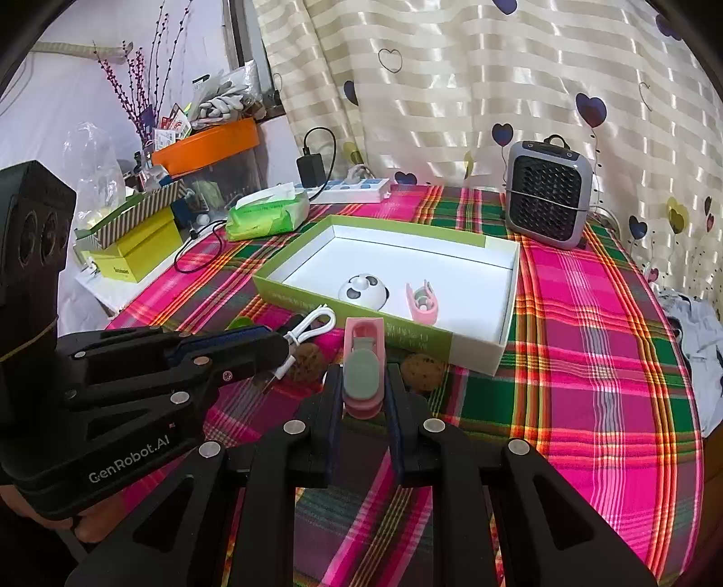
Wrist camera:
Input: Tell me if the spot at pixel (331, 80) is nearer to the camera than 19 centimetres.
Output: no
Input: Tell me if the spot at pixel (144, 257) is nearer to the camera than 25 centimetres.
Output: no
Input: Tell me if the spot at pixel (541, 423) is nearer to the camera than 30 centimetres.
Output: yes
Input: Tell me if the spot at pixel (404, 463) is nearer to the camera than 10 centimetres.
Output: yes
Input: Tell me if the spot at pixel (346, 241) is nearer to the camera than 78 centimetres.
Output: yes
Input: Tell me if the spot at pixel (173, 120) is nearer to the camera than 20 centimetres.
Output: no
